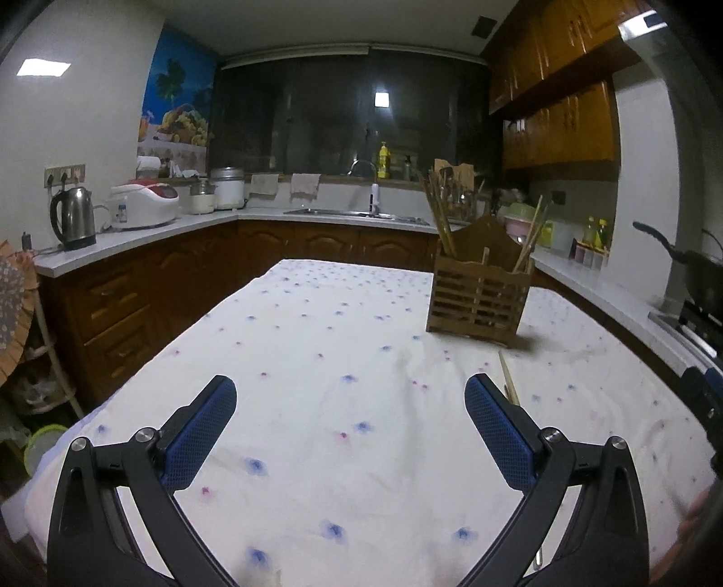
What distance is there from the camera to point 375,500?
6.15 inches

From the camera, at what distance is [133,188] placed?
0.83 m

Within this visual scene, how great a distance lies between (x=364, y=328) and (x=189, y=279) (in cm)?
106.0

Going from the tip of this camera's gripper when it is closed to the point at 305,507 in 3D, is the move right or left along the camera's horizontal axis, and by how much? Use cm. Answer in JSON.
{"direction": "left", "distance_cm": 2.8}

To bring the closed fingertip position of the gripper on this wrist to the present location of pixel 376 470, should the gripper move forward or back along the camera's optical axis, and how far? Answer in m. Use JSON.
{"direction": "forward", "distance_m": 0.051}

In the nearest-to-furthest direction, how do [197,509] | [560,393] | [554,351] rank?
[197,509], [560,393], [554,351]

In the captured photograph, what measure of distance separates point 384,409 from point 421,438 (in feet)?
0.16

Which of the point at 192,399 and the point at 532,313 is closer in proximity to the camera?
the point at 192,399

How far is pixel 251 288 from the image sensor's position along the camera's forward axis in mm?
510

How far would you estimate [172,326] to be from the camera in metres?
1.03

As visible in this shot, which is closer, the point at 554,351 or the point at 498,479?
the point at 498,479

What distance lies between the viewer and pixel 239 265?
1567 mm

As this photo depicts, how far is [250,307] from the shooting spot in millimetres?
431

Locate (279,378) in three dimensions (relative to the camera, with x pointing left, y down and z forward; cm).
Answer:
(7.2, 8.6, 28.0)

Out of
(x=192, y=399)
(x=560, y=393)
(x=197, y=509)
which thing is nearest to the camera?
(x=197, y=509)

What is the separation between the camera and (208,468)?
0.16 meters

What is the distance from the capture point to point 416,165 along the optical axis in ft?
6.11

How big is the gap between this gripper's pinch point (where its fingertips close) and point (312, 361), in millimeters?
193

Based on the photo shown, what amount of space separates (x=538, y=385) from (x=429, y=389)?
0.501ft

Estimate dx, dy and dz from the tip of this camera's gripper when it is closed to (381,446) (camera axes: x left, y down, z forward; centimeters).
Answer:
(-2.8, 8.8, 7.4)

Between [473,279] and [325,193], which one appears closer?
[473,279]

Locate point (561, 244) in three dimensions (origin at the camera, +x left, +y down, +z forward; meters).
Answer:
(-0.999, -0.248, 1.010)

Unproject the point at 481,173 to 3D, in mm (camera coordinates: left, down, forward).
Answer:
(-1007, -932, 1791)

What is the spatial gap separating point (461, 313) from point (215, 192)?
1739 mm

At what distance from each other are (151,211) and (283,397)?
1.10 metres

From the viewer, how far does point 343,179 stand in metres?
1.83

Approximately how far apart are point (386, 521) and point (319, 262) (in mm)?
652
